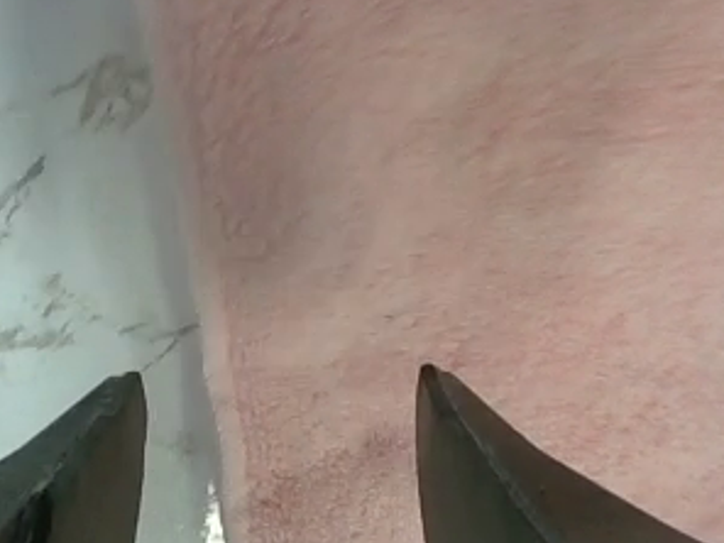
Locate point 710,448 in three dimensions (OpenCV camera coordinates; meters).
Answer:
(0.086, 0.044, 0.245)

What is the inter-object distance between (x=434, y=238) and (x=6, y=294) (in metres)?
0.08

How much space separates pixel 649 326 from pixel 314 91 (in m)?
0.10

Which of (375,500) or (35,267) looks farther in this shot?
(375,500)

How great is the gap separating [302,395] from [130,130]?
0.227ft

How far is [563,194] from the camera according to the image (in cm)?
19.3

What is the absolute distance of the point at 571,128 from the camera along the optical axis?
185 mm

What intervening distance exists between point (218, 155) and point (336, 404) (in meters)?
0.07

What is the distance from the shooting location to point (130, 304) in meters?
0.19

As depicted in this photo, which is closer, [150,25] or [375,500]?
[150,25]

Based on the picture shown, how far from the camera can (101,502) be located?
4.35 inches

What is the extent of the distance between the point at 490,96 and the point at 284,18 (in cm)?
4.1

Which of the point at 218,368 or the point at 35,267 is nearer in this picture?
the point at 35,267

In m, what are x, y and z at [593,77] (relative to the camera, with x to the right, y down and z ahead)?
(0.042, -0.036, 0.180)

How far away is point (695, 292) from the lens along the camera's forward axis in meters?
0.22

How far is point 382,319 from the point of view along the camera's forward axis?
0.20m

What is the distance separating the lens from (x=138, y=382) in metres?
0.14

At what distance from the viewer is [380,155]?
0.18 m

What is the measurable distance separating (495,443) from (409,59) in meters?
0.08

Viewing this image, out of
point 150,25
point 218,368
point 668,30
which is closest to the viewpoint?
point 150,25

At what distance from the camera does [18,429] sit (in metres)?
0.20

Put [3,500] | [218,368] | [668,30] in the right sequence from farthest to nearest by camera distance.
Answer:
[218,368] → [668,30] → [3,500]

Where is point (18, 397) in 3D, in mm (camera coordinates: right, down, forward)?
(-70, 26, 191)
